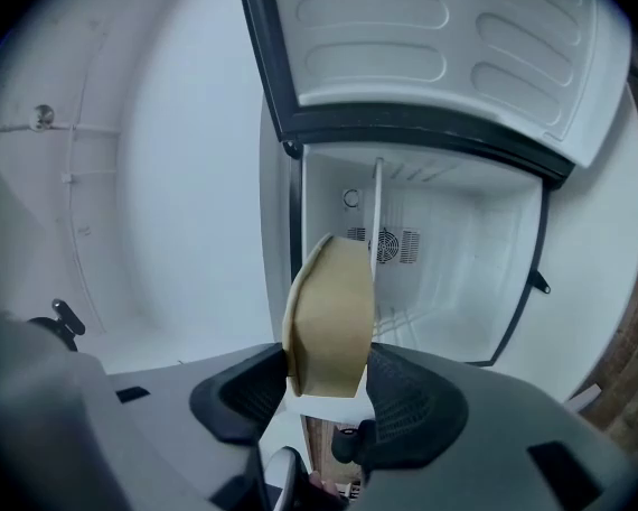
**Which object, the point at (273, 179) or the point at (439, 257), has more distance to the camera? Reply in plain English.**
Checking the point at (273, 179) against the point at (439, 257), the farther from the camera turns out to be the point at (273, 179).

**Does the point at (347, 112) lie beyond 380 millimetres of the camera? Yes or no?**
no

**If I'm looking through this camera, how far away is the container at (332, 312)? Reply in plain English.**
The container at (332, 312) sits 87 millimetres from the camera.

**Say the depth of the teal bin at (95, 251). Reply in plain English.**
I don't see a teal bin.

